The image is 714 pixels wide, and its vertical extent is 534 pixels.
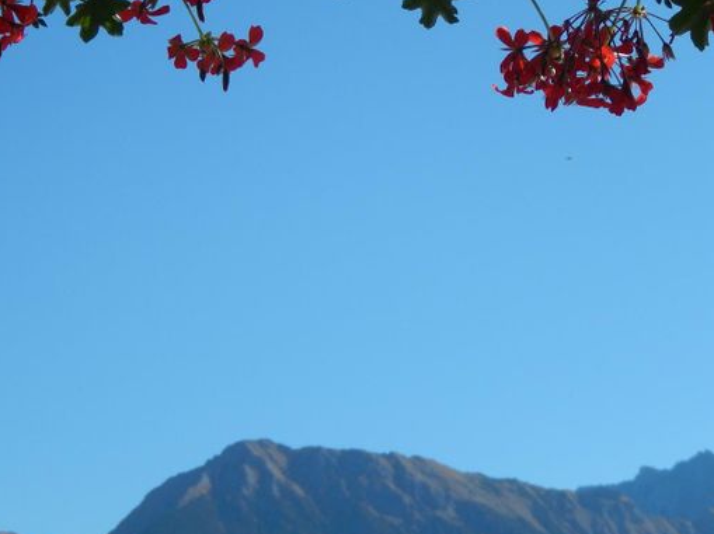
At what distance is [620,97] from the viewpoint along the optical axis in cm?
302

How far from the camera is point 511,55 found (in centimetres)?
298

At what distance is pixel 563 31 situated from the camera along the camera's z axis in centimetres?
295

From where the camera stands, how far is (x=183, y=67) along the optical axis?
305 cm

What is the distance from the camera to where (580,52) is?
2.95 m

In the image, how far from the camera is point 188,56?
3.05 m

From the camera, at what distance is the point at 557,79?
116 inches
